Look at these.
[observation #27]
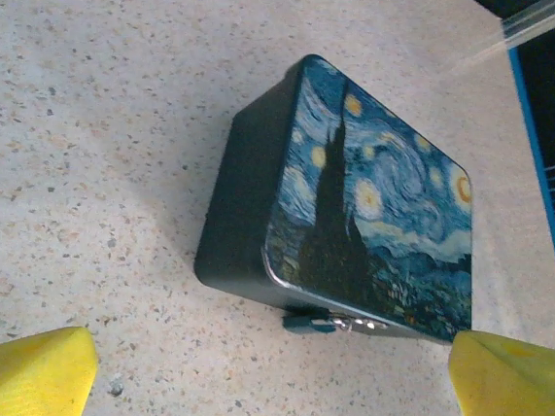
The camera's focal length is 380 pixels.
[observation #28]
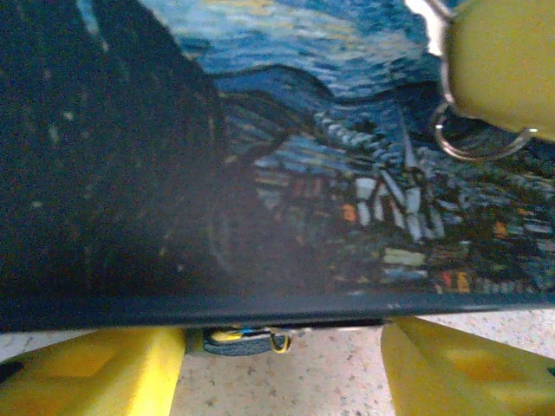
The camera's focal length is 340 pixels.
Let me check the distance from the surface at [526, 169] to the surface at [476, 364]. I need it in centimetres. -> Approx. 4.2 cm
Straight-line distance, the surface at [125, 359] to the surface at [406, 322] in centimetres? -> Approx. 6.4 cm
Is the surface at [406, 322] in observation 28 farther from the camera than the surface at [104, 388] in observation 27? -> No
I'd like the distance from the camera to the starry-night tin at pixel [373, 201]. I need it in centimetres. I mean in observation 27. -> Approx. 21.3 cm
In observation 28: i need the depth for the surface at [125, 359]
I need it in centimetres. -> Approx. 6.5 cm
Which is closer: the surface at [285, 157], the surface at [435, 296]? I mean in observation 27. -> The surface at [285, 157]
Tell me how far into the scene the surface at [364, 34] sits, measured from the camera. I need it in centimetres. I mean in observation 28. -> Approx. 6.3 cm
